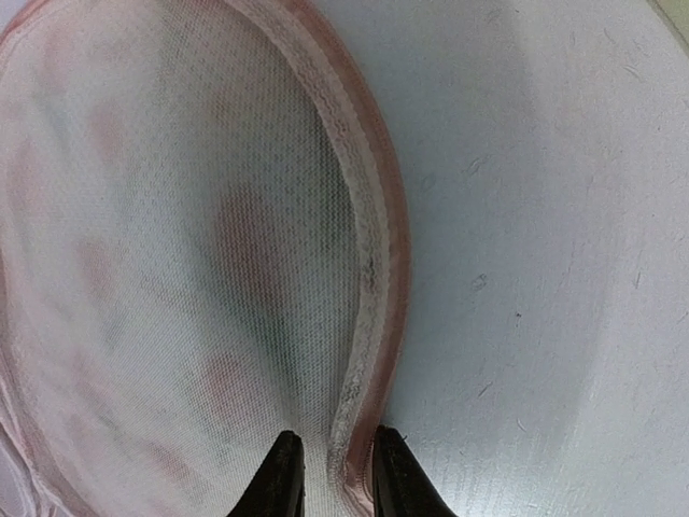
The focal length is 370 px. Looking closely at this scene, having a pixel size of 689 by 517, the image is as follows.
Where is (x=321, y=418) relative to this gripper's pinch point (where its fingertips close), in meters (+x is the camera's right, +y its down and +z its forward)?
(-0.005, -0.007, 0.001)

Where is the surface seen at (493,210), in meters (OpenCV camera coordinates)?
(0.034, -0.010, 0.075)

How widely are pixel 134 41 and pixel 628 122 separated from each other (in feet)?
0.42

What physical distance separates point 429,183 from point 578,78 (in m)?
0.04

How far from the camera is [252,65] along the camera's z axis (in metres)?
0.08

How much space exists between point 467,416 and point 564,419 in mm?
28

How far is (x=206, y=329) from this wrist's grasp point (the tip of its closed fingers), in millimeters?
49

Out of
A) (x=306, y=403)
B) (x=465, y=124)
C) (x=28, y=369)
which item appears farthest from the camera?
(x=28, y=369)

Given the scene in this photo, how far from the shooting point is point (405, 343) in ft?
0.28

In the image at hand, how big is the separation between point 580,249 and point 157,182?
10.6cm

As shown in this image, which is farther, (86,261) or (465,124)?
(86,261)

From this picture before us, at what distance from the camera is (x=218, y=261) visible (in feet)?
0.30

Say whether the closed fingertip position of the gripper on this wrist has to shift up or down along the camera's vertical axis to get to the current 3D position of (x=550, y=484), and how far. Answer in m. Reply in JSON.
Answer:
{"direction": "down", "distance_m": 0.019}

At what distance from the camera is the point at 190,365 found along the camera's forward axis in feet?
0.34

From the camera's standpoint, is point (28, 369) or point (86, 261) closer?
point (86, 261)

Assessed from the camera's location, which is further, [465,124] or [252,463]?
[252,463]

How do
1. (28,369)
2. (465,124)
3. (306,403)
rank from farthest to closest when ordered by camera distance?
1. (28,369)
2. (306,403)
3. (465,124)

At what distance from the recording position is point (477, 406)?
0.09m

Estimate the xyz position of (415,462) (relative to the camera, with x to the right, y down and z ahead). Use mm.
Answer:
(18, 46, 74)

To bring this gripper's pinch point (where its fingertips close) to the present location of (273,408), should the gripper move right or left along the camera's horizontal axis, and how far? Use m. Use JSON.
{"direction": "left", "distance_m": 0.019}

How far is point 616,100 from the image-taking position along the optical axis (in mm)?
62

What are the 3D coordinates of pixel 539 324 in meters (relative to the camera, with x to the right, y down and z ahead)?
(0.048, 0.015, 0.078)

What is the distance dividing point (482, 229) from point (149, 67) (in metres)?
0.09

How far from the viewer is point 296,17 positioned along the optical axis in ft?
0.23

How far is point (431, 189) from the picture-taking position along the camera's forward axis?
0.252ft

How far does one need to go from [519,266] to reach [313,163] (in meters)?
0.05

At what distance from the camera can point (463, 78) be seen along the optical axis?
6.9cm
